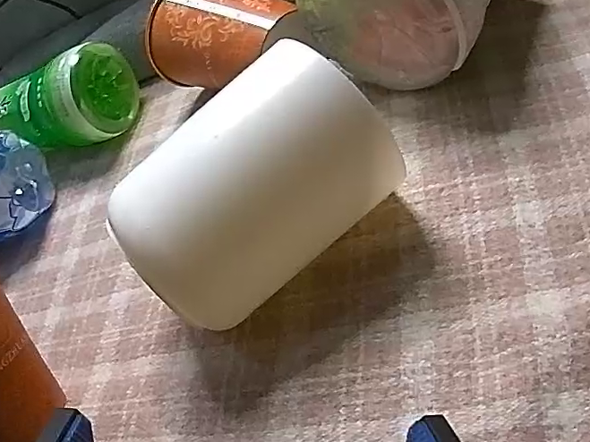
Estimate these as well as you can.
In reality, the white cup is 0.066 metres wide.
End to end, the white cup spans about 0.094 metres.
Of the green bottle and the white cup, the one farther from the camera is the green bottle.
